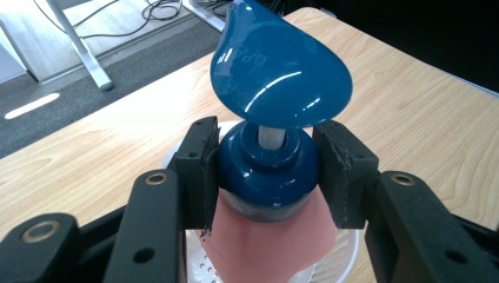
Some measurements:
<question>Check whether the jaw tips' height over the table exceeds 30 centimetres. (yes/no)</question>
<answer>no</answer>
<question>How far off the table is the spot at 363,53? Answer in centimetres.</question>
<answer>0.0</answer>
